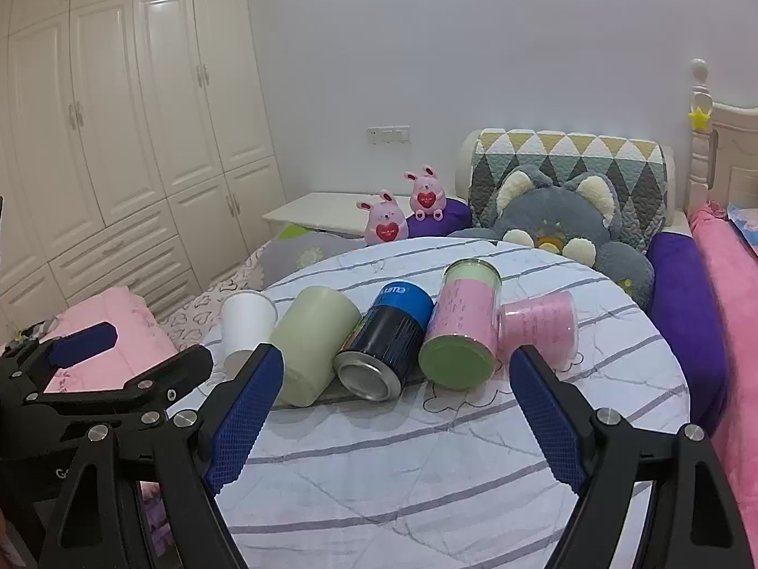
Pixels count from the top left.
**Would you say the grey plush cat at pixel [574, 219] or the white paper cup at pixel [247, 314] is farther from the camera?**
The grey plush cat.

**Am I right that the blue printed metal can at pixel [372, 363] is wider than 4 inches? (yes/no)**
No.

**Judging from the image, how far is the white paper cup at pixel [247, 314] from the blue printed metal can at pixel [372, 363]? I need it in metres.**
Approximately 0.160 metres.

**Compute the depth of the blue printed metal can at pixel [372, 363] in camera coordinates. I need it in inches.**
Approximately 10.5 inches.

